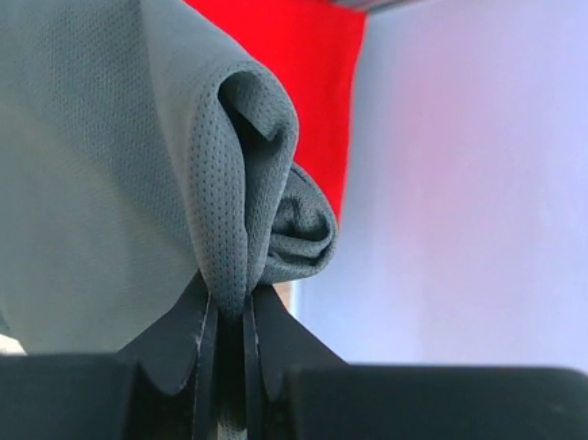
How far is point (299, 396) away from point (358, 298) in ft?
1.44

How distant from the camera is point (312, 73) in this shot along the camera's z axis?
420mm

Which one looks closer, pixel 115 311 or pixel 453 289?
pixel 115 311

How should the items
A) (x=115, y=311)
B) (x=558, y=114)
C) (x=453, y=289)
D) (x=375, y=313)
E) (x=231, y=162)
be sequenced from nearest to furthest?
(x=231, y=162), (x=115, y=311), (x=558, y=114), (x=453, y=289), (x=375, y=313)

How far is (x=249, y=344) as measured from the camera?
0.289 feet

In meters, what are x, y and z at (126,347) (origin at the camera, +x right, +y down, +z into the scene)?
(-0.027, 0.020, 0.082)

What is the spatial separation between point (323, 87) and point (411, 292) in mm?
178

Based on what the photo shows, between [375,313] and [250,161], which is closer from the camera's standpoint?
[250,161]

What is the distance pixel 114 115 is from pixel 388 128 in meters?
0.32

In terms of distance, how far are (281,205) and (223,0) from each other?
0.28 meters

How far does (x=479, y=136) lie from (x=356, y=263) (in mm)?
150

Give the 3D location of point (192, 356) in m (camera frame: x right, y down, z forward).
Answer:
(-0.015, 0.021, 0.080)

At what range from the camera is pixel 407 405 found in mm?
34

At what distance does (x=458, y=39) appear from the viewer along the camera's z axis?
1.297 ft

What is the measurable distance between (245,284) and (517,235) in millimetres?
299

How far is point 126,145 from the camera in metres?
0.15

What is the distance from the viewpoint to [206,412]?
73 mm

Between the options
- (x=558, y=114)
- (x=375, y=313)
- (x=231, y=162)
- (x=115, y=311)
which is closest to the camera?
(x=231, y=162)

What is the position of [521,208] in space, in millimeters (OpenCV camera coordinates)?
(149, -8, 363)

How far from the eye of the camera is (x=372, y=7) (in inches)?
17.62

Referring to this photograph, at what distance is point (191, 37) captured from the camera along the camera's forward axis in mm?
122

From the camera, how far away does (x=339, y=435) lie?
3.3 cm

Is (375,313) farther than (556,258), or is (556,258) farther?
(375,313)
